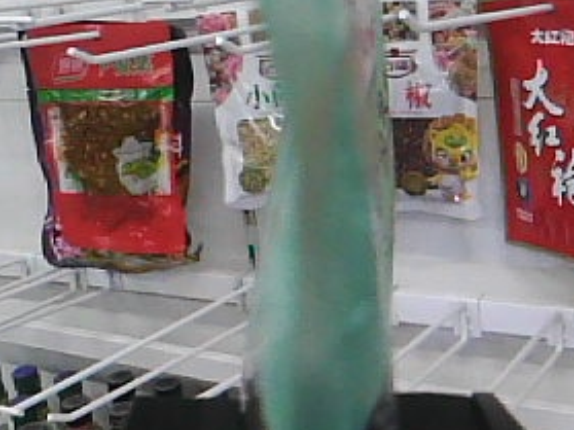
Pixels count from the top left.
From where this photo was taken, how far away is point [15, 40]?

102.5 cm

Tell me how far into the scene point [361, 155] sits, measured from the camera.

8.3 cm

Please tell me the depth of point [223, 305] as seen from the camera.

107.3 cm

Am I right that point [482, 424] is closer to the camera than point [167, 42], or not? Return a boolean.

True

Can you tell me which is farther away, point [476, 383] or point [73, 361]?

Point [73, 361]

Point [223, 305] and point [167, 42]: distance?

29.8 cm

